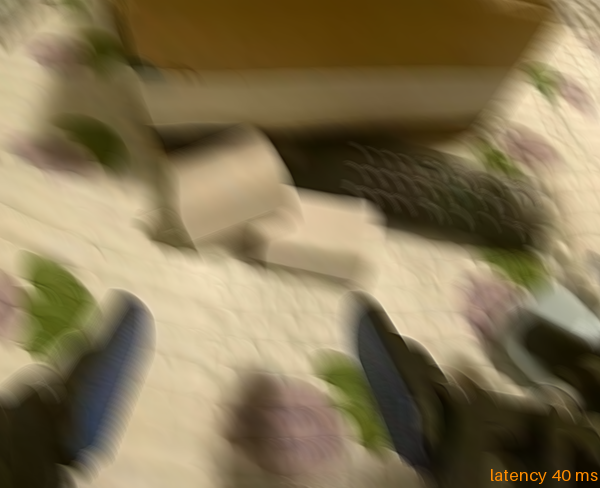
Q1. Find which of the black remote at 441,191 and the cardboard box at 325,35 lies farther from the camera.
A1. the black remote

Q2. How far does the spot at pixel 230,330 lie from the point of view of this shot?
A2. 16.3 centimetres

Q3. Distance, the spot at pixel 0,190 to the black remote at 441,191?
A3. 22.3 centimetres

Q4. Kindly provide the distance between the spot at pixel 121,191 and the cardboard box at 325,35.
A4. 12.4 centimetres

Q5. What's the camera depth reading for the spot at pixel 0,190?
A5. 14.4 centimetres

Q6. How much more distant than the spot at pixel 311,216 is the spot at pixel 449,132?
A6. 4.2 centimetres

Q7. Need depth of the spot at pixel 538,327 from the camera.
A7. 15.5 centimetres

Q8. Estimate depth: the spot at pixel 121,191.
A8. 18.4 centimetres

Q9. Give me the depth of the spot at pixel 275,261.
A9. 18.5 centimetres

